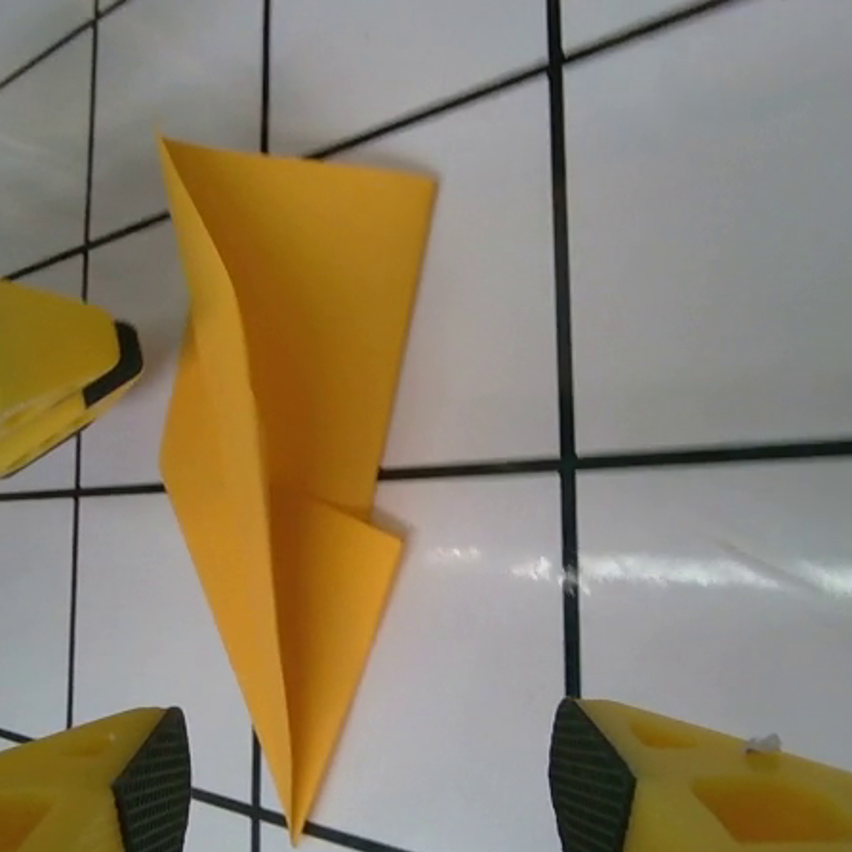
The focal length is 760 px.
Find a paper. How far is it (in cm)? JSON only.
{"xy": [302, 252], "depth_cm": 22.4}
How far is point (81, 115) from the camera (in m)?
0.315
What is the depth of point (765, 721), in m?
0.149
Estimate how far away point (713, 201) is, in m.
0.162
